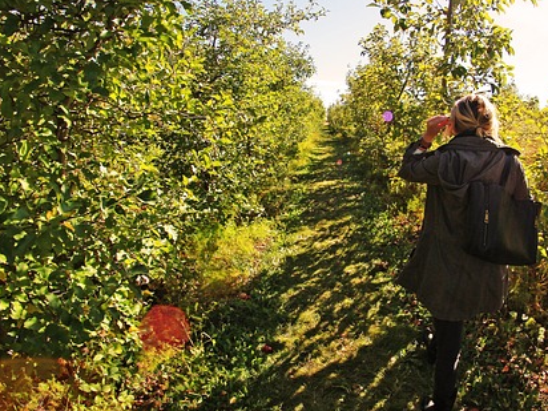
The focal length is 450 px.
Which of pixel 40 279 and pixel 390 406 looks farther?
pixel 390 406

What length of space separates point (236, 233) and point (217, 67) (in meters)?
2.93

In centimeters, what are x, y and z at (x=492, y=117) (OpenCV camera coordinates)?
(145, -58, 286)

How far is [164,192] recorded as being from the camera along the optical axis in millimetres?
4020

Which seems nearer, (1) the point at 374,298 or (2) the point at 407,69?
(1) the point at 374,298

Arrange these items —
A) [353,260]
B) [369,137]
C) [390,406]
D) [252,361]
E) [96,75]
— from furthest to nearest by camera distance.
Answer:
[369,137] → [353,260] → [252,361] → [390,406] → [96,75]

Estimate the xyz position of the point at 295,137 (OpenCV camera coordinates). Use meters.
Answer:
(0.83, -2.51, 16.55)

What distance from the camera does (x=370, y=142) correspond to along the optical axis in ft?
36.1

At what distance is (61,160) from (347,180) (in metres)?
9.90

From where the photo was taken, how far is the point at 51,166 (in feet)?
8.60

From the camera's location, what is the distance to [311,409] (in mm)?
3702

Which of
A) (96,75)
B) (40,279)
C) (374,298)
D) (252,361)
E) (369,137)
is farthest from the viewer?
(369,137)

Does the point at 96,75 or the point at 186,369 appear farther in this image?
the point at 186,369

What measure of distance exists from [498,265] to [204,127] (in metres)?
2.45

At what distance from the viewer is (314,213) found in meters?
9.14

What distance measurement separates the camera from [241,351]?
4.40 metres

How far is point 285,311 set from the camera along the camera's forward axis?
17.1ft

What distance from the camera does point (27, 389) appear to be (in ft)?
10.5

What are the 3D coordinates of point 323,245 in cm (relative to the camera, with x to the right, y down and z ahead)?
(82, 64, 726)

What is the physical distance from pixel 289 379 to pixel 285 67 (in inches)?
505

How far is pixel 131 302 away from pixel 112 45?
1.95 metres

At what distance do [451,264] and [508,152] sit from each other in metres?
0.83

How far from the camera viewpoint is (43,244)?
6.30 feet
